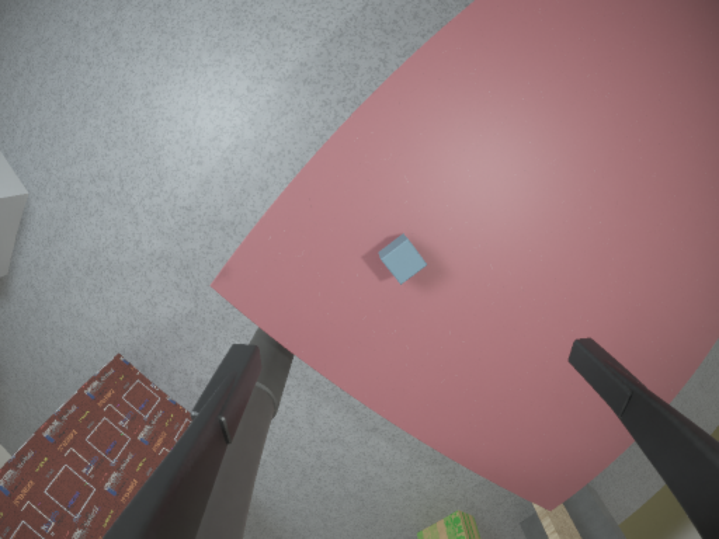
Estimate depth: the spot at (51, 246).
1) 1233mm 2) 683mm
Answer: 1) 1233mm
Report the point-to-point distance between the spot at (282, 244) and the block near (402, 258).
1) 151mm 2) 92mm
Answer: 1) 151mm
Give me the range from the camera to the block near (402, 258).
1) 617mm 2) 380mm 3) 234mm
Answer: 2) 380mm
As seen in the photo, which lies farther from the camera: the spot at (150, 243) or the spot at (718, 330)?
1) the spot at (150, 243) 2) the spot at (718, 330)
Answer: 1) the spot at (150, 243)
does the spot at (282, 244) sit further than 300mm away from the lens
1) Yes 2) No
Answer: 1) Yes
